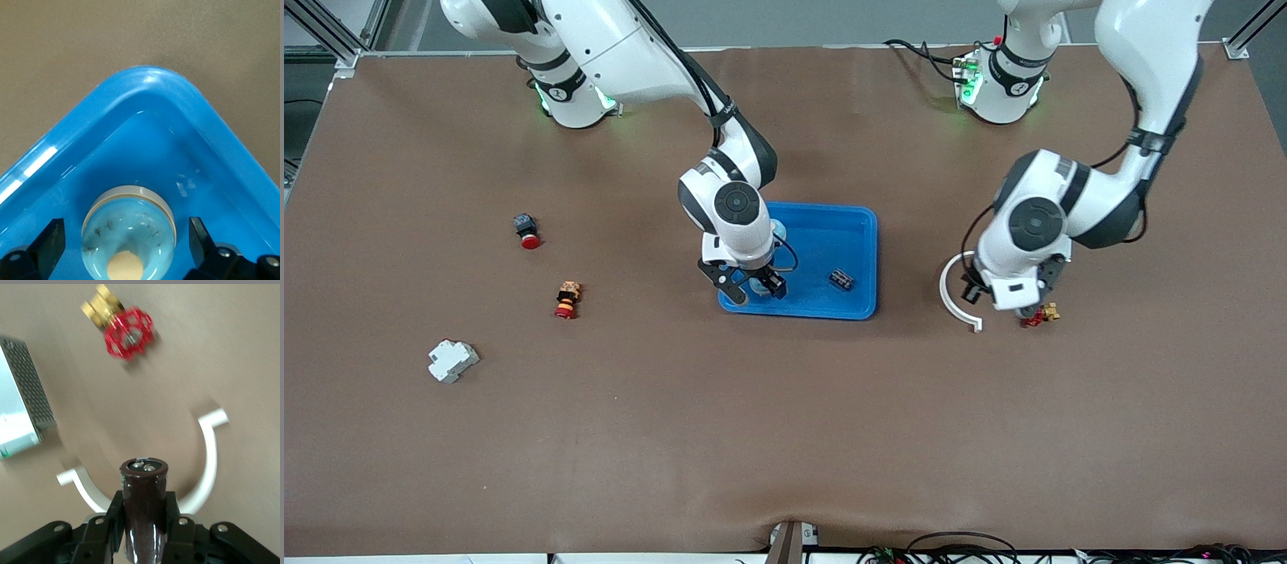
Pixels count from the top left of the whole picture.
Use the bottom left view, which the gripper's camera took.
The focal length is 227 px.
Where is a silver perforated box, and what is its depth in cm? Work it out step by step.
Position in the image: (6, 394)
Opposite edges: (13, 339), (13, 454)
Span in the image = 454 - 339 = 115 px
True span ~ 13.0 cm
Depth = focal length * true span / span in the image = 227 * 13.0 / 115 = 25.7 cm
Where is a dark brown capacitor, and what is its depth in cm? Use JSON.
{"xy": [144, 508], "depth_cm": 13.2}
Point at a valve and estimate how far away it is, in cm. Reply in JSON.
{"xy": [124, 330], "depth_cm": 20.0}
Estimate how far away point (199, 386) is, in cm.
23.3
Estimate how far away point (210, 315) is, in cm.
22.3
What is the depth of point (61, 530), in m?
0.11
